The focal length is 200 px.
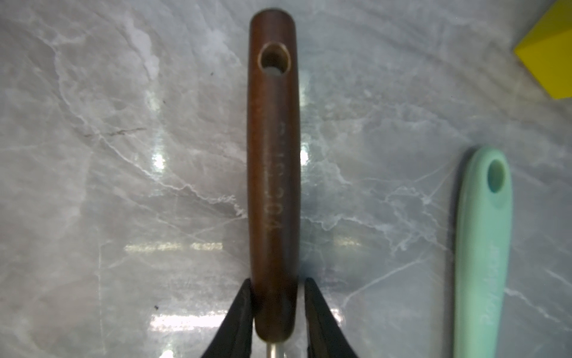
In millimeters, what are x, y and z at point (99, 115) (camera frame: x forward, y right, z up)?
(89, -80, 25)

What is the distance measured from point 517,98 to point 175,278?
0.175 m

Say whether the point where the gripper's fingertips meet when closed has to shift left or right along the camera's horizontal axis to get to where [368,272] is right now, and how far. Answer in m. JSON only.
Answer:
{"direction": "right", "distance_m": 0.043}

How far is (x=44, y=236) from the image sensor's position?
9.5 centimetres

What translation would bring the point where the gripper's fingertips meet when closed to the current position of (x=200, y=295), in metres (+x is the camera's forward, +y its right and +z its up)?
(0.003, -0.040, -0.005)

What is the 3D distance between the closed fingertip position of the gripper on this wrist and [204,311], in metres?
0.040

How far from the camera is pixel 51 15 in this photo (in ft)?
0.277

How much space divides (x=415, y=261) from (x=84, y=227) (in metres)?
0.159

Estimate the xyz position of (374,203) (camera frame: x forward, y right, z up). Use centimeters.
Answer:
(9.4, 4.4, -1.2)

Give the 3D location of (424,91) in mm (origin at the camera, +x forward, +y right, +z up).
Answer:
(88, 64, 34)

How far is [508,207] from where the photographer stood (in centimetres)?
8.4

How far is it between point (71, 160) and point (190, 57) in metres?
0.070

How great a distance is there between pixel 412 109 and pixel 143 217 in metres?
0.131

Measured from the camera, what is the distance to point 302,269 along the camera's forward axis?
3.83 inches

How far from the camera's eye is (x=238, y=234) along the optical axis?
0.312 ft

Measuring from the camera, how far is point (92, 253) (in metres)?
0.096

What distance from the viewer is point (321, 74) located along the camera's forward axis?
0.087 metres

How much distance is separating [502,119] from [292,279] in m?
0.114

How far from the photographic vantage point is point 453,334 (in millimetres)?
102

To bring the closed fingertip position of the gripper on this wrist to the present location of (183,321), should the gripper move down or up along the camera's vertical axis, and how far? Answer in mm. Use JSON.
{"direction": "down", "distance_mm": 18}

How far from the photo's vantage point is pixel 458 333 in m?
0.096

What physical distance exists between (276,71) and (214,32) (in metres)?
0.034
